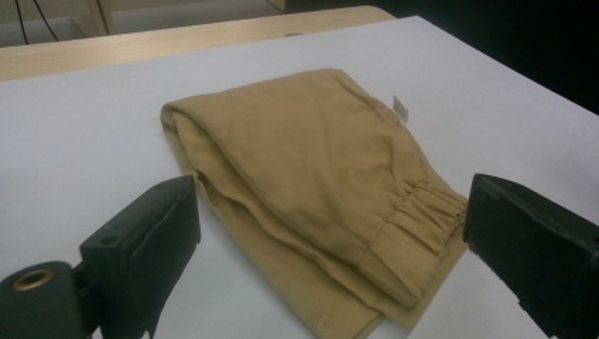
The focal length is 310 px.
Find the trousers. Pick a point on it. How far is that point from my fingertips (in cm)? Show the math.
Where the fingertips would meet: at (326, 189), depth ≈ 11.4 cm
Trousers: at (311, 163), depth ≈ 21.4 cm
Ahead = object depth − fingertip depth = 21.4 − 11.4 = 10.0 cm
Right of the fingertips ≈ -0.2 cm
Down from the fingertips ≈ -1.2 cm
Distance = √(ahead² + right² + down²) = √(10.0² + (-0.2)² + (-1.2)²) = 10.1 cm
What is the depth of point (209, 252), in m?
0.192
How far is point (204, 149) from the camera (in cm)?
22.4
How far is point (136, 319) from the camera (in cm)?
6.4
